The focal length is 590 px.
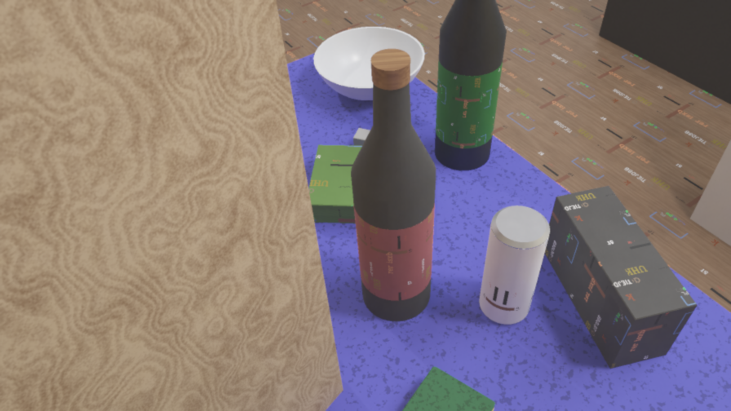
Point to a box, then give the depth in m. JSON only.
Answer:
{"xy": [615, 277], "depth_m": 0.550}

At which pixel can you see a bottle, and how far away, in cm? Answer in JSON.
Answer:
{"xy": [394, 198], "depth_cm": 49.8}

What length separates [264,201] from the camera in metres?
0.349

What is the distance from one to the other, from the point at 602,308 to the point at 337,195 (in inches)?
12.77

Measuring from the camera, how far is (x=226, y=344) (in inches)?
15.09

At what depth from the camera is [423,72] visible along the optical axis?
2.052m

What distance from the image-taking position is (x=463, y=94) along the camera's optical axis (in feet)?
2.299

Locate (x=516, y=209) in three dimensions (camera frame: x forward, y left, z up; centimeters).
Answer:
(55.6, -14.2, -0.4)

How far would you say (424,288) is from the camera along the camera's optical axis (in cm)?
61.3

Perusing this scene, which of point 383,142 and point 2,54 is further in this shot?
point 383,142

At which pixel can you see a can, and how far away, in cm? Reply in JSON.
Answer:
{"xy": [512, 263], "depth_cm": 54.7}

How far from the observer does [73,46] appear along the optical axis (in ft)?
0.711

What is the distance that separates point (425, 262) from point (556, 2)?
2073mm

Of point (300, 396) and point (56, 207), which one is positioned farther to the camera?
point (300, 396)

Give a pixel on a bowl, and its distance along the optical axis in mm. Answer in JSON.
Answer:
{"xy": [355, 56], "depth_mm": 962}

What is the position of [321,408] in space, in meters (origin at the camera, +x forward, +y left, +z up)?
(0.561, 0.041, -0.193)

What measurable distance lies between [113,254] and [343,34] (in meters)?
0.740

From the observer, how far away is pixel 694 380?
57.2cm

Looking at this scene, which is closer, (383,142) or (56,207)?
(56,207)

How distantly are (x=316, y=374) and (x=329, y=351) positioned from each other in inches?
0.93

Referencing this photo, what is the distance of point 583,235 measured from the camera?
1.926 feet
